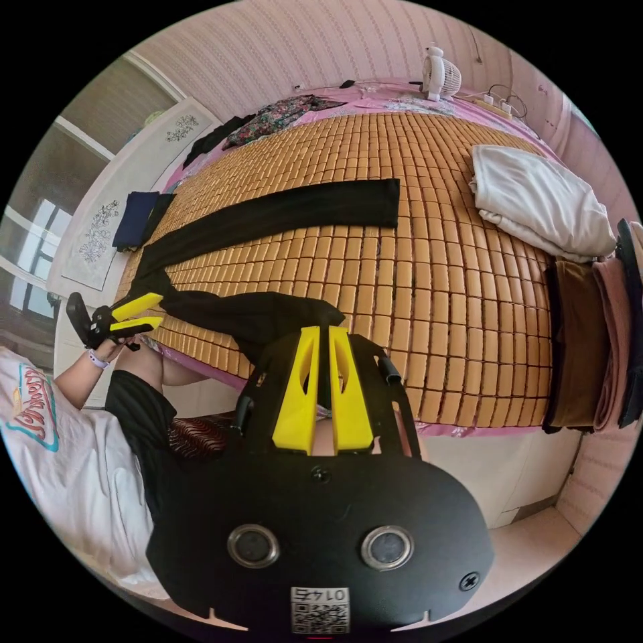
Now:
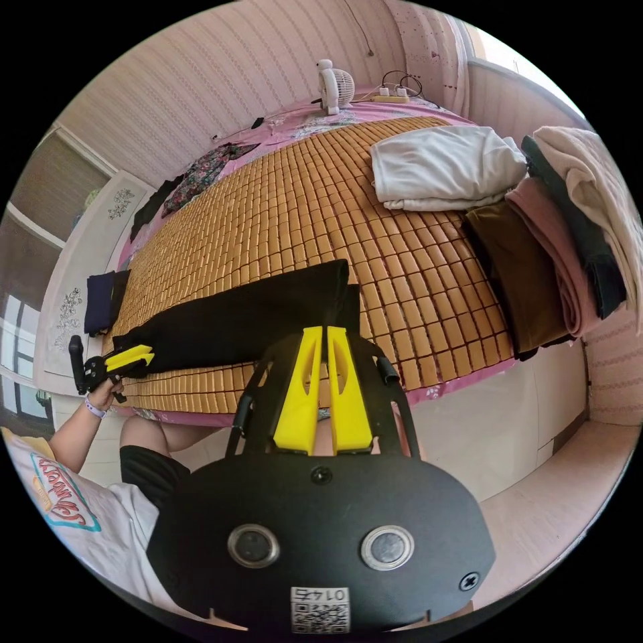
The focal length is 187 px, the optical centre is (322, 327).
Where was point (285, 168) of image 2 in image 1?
[373, 133]
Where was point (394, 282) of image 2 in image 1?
[469, 301]
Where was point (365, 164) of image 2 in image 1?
[463, 161]
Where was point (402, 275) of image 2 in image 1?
[478, 297]
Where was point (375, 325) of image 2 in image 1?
[434, 341]
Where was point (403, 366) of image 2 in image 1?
[447, 396]
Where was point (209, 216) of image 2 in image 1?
[275, 159]
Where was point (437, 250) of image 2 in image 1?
[517, 285]
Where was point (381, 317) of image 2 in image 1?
[443, 334]
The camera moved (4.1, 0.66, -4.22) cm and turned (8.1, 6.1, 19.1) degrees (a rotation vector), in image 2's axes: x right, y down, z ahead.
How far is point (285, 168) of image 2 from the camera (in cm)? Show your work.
Same point in image 1: (373, 133)
Lens distortion: too large to triangulate
Estimated depth ≈ 43.5 cm
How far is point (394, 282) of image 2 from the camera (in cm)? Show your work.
Same point in image 1: (469, 301)
Lens distortion: too large to triangulate
Estimated depth ≈ 25.9 cm
